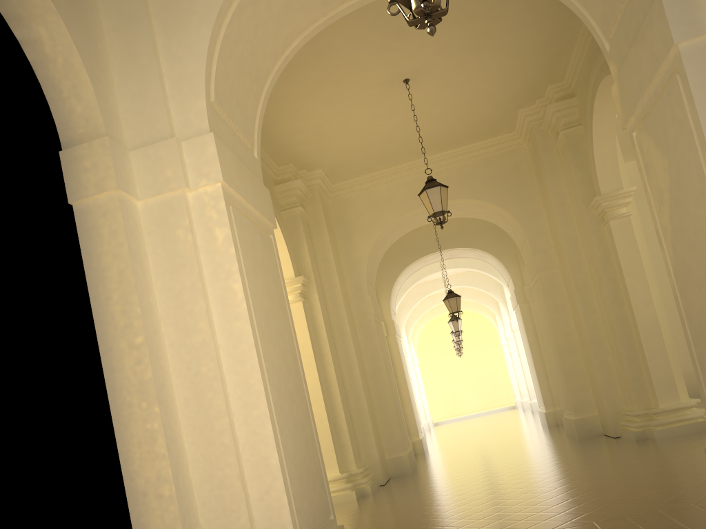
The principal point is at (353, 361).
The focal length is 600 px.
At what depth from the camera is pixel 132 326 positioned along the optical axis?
182 inches

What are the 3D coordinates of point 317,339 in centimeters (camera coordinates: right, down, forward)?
(-69, -40, 1170)

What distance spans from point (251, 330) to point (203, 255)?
29.7 inches

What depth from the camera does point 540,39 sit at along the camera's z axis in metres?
9.50

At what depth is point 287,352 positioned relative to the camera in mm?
5742

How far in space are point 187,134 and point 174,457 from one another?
105 inches

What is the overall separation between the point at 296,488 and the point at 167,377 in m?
1.40

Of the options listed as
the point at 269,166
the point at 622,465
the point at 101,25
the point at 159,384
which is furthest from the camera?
the point at 269,166

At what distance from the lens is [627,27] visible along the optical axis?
204 inches

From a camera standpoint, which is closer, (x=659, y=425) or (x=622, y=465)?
(x=622, y=465)

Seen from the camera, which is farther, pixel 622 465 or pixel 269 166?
pixel 269 166

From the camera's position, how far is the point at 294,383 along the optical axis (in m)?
5.75

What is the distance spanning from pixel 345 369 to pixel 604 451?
16.7ft

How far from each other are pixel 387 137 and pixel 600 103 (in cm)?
387

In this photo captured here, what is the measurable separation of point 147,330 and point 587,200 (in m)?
8.97

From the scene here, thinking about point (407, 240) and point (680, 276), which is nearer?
point (680, 276)

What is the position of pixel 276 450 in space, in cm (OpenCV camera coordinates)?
(-61, 71, 477)

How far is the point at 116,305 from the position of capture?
465 cm

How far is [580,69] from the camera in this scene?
1030cm

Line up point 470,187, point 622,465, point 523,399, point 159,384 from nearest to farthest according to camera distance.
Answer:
point 159,384, point 622,465, point 470,187, point 523,399

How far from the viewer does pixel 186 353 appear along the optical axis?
485 centimetres

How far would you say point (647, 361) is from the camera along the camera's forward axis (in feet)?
33.7

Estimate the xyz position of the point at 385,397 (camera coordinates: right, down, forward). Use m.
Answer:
(0.72, 0.79, 13.18)
